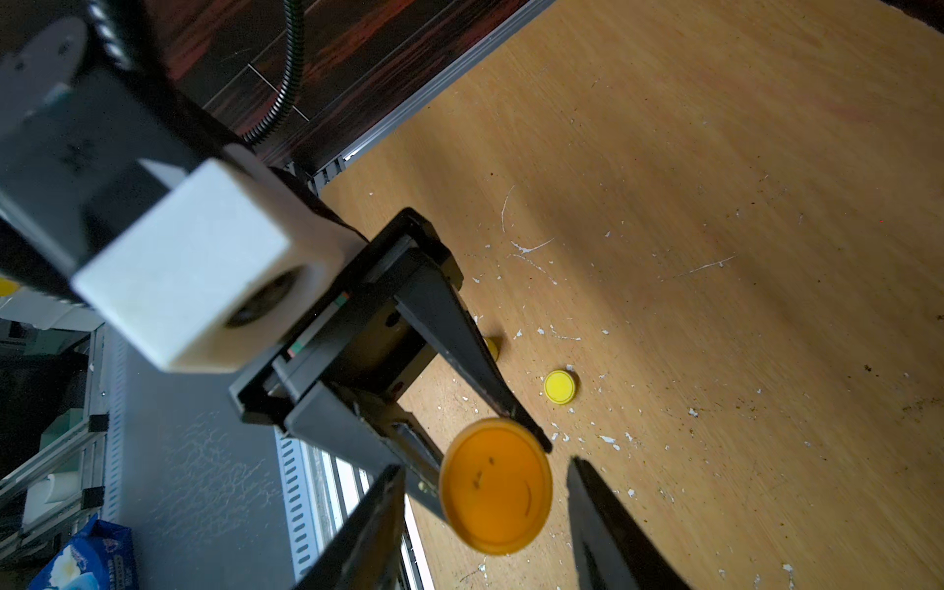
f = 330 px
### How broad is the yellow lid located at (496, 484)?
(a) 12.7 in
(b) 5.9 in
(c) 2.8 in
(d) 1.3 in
(d)

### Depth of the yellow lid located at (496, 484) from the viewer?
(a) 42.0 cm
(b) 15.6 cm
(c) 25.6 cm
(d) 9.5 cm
(d)

